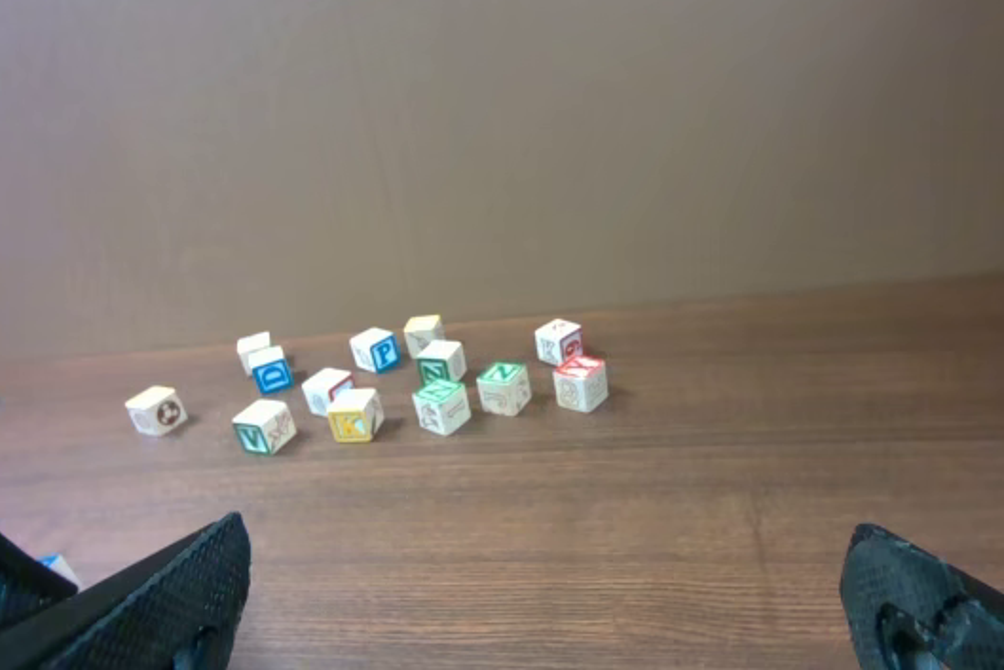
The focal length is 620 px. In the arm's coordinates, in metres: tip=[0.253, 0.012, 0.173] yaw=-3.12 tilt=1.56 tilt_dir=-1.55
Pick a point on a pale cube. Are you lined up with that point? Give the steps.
Pale cube: pixel (441, 401)
Where the gripper would land if it went straight down: below the picture
Error right in the picture ≈ -0.101 m
Error up in the picture ≈ 0.319 m
Picture right, in the arm's axes = (cos(yaw), sin(yaw)) = (cos(-3.12), sin(-3.12)) = (-1.000, -0.022)
Picture up, in the arm's axes = (-sin(yaw), cos(yaw)) = (0.022, -1.000)
Move = error right × picture right + error up × picture up = -0.101 × (-1.000, -0.022) + 0.319 × (0.022, -1.000) = (0.108, -0.317) m
Goal = tip + move = (0.253, 0.012) + (0.108, -0.317) = (0.361, -0.305) m
Length of the move = √(0.108² + (-0.317)²) = 0.335 m
Lined up (within 0.02 m)? 0.335 ≥ 0.02, so no
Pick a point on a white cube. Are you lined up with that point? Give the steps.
White cube: pixel (331, 382)
Where the gripper would land if it went straight down: below the picture
Error right in the picture ≈ -0.200 m
Error up in the picture ≈ 0.364 m
Picture right, in the arm's axes = (cos(yaw), sin(yaw)) = (cos(-3.12), sin(-3.12)) = (-1.000, -0.022)
Picture up, in the arm's axes = (-sin(yaw), cos(yaw)) = (0.022, -1.000)
Move = error right × picture right + error up × picture up = -0.200 × (-1.000, -0.022) + 0.364 × (0.022, -1.000) = (0.208, -0.360) m
Goal = tip + move = (0.253, 0.012) + (0.208, -0.360) = (0.461, -0.348) m
Length of the move = √(0.208² + (-0.360)²) = 0.416 m
Lined up (within 0.02 m)? 0.416 ≥ 0.02, so no
